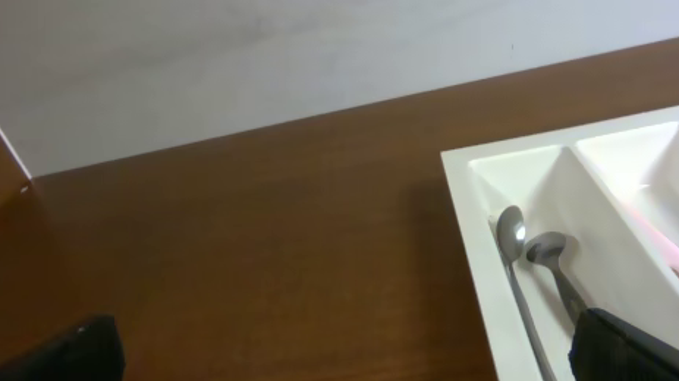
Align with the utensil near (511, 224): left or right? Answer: right
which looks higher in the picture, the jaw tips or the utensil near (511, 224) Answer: The utensil near (511, 224)
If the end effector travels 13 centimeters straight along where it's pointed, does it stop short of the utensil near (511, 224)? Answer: Yes
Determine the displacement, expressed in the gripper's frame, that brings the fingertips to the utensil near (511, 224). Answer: Right by 11.0 centimeters, down by 10.6 centimeters, forward by 20.6 centimeters
